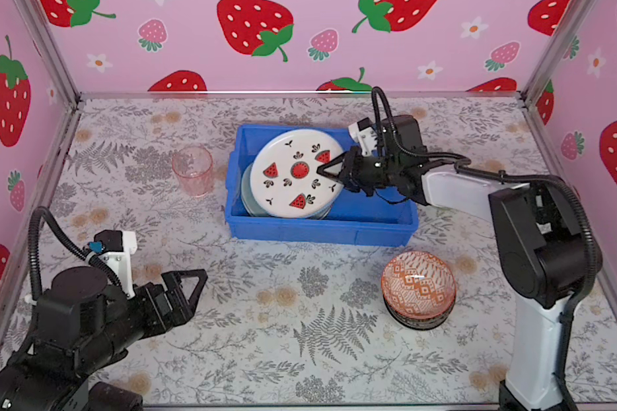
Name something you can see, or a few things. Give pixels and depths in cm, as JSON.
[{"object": "red patterned bowl", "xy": [419, 289], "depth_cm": 83.7}, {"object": "pink translucent cup", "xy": [193, 167], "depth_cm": 109.1}]
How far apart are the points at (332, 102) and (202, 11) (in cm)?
39.3
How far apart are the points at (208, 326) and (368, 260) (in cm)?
33.3
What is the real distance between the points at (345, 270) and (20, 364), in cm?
59.7
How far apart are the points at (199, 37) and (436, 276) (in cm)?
73.6
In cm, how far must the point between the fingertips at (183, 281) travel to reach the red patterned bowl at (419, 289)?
40.9
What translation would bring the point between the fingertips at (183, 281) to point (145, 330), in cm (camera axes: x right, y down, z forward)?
-2.9, 3.3, -10.0
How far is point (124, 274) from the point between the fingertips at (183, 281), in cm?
10.9
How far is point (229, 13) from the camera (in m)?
1.099
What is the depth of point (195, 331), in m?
0.869
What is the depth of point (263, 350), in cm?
84.7
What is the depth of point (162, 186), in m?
1.068
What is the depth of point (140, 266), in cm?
94.6
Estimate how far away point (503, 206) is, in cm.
56.0
